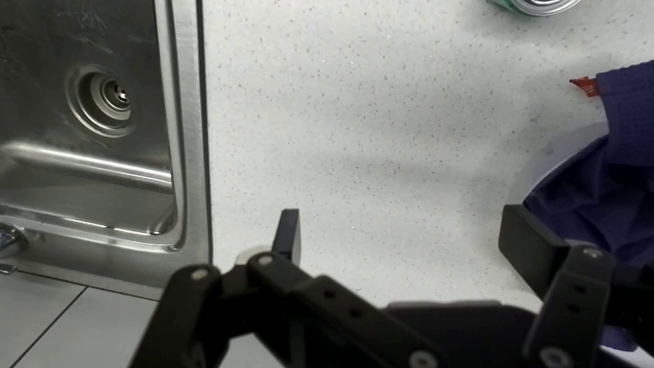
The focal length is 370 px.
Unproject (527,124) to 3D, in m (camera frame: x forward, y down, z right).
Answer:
(0.378, -0.060, 0.199)

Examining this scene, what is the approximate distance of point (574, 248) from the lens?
12.1 cm

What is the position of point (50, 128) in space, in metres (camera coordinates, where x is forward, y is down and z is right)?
(0.517, -0.077, -0.384)

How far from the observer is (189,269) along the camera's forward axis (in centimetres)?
10.8

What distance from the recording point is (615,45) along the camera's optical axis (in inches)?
13.17

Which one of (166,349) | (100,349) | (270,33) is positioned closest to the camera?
(166,349)

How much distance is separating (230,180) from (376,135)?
190 millimetres

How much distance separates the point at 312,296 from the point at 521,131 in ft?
1.186

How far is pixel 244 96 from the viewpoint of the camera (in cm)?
41.1

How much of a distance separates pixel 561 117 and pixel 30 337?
71.5 cm

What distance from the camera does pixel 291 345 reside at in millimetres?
101

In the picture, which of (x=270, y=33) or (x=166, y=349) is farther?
(x=270, y=33)

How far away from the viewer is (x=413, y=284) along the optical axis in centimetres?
50.2

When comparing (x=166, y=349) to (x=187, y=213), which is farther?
(x=187, y=213)

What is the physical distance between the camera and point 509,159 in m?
0.398

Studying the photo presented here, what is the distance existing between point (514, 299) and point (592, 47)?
31.4 centimetres

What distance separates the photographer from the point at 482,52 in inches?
13.90
